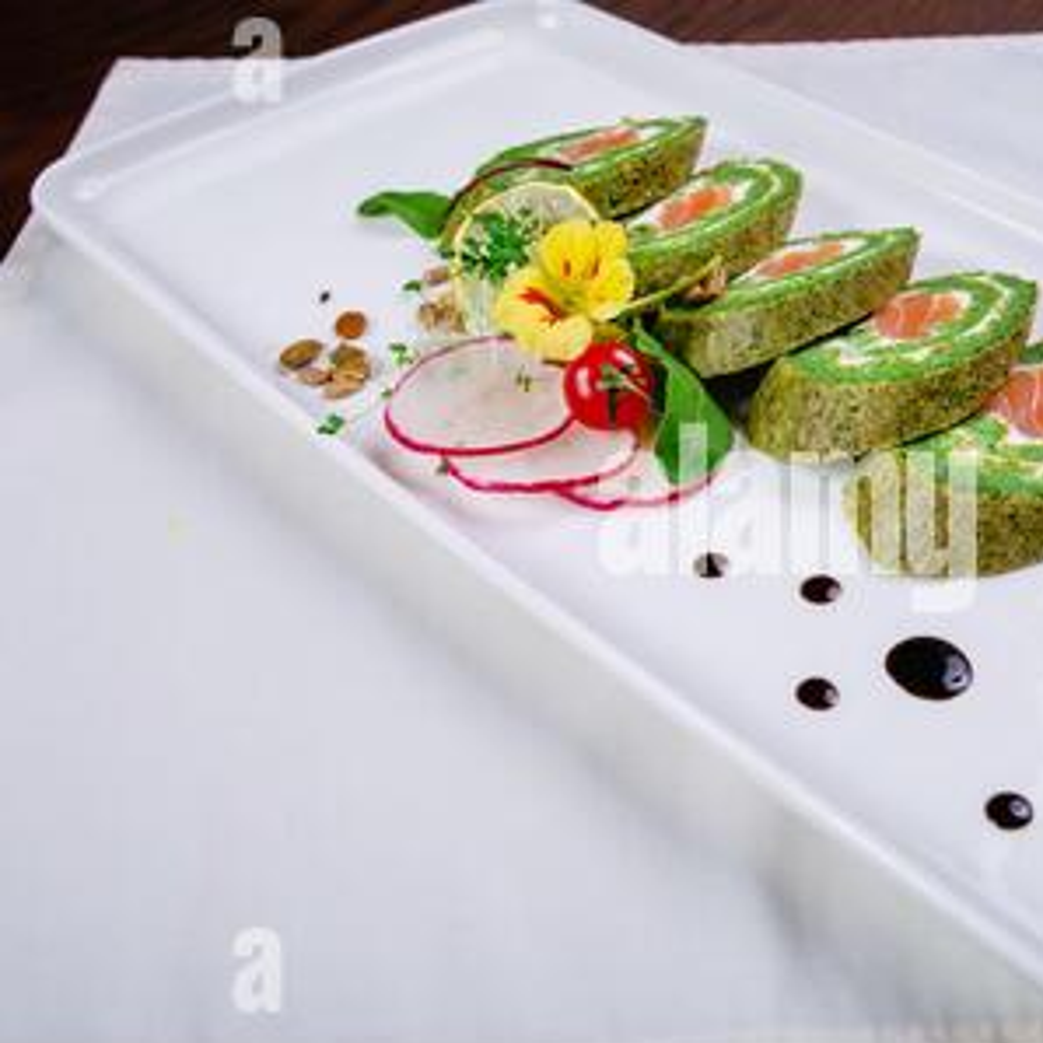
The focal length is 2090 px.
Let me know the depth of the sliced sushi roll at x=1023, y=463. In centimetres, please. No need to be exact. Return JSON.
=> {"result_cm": 43}
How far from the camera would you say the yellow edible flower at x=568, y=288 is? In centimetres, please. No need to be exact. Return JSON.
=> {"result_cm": 45}
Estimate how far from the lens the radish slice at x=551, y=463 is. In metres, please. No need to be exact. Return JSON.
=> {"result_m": 0.44}
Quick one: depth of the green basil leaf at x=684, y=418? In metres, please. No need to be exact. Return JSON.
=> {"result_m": 0.44}
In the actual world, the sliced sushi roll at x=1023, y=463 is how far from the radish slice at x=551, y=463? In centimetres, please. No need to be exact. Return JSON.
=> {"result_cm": 10}
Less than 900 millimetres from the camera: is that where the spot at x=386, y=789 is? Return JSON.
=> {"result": true}
